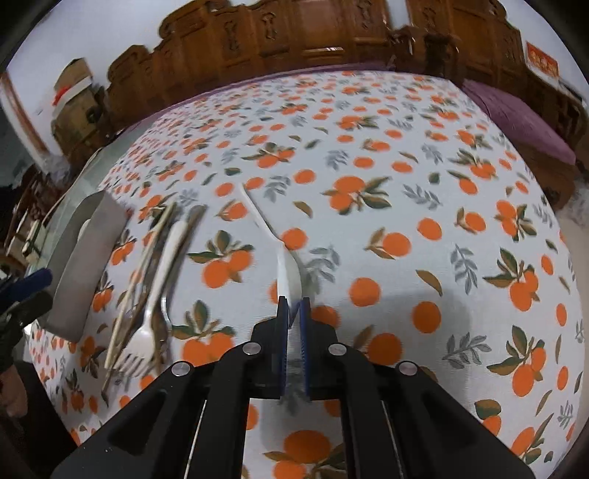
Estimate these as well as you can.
* **the white plastic spoon camera range:** 14.6 cm
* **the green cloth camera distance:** not visible
